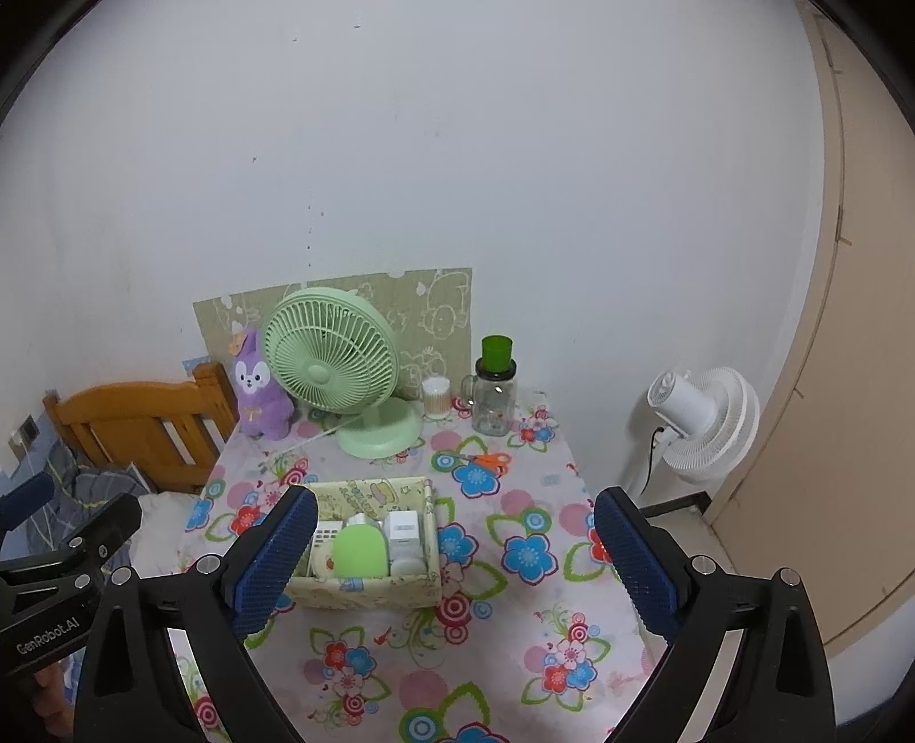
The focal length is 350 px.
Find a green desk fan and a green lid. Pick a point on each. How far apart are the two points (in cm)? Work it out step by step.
Green desk fan: pixel (329, 344), depth ≈ 44.1 cm
Green lid: pixel (497, 347), depth ≈ 57.5 cm
Gap in the image plane ≈ 23.6 cm
Depth gap = 57.5 - 44.1 = 13.4 cm
Straight-line distance = √(gap in the image plane² + depth gap²) = √(23.6² + 13.4²) = 27.1 cm
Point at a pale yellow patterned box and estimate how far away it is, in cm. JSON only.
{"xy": [347, 499], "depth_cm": 46.5}
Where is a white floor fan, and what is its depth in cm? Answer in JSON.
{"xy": [709, 411], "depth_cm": 63.8}
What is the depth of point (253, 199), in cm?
49.8
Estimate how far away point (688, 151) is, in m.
0.490
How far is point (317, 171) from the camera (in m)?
0.492
